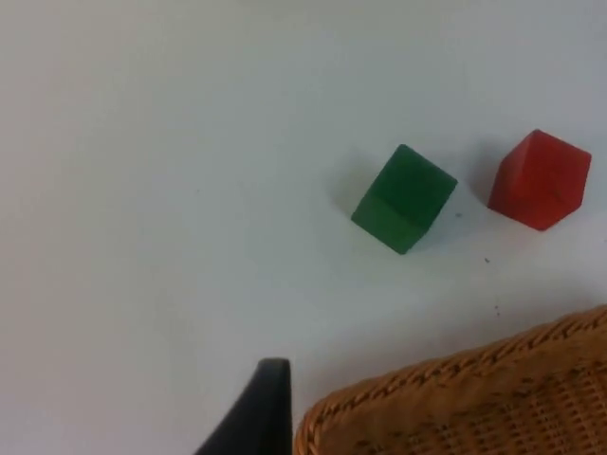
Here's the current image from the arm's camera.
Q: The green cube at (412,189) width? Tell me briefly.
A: About 48 mm, judging by the image.
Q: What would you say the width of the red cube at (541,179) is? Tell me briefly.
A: Something like 71 mm.
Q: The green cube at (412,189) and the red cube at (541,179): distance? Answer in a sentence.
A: The distance is about 100 mm.
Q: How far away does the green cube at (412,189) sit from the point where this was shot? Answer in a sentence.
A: I'd estimate 396 mm.
